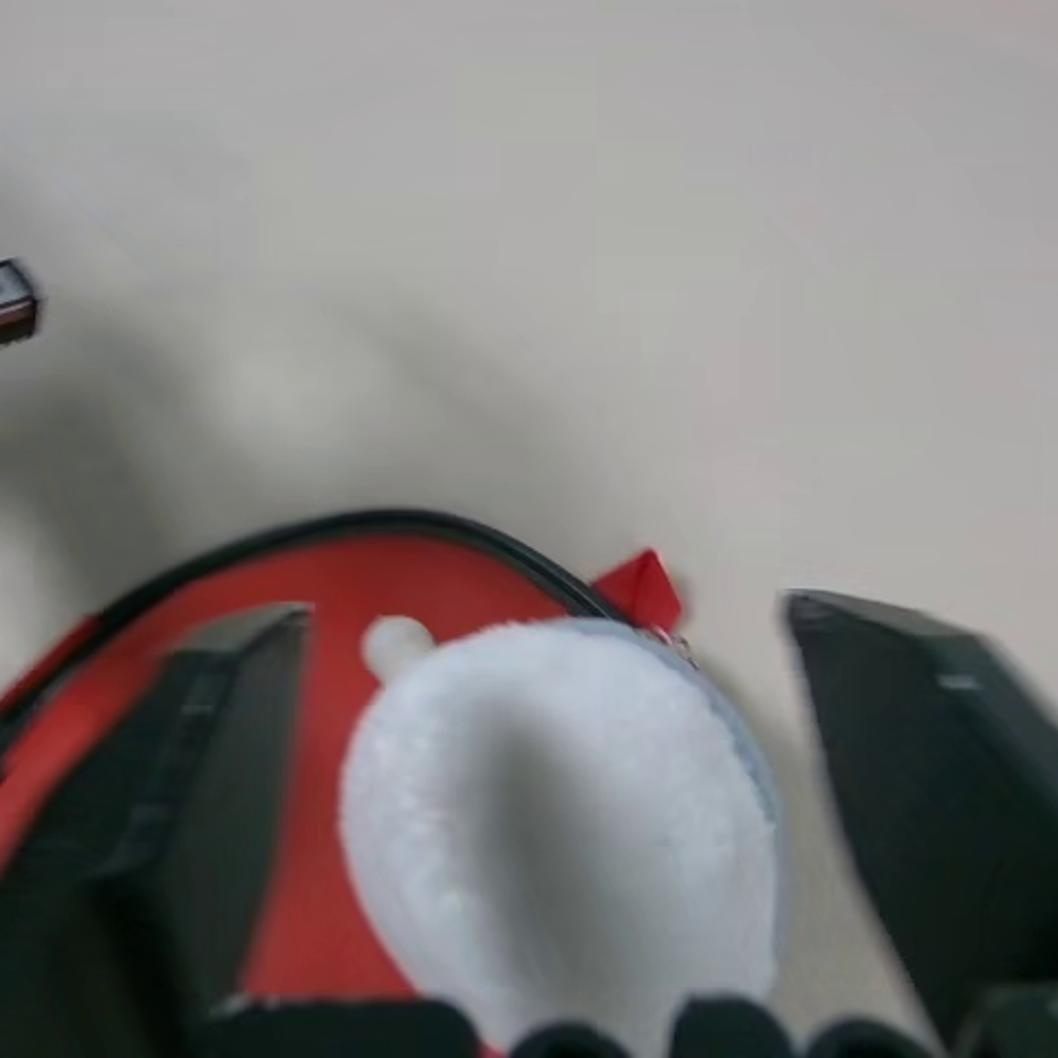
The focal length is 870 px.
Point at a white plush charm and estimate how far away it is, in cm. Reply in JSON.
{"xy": [560, 810], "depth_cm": 11.5}
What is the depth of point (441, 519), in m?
0.244
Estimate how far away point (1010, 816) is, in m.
0.067
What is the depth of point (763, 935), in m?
0.117
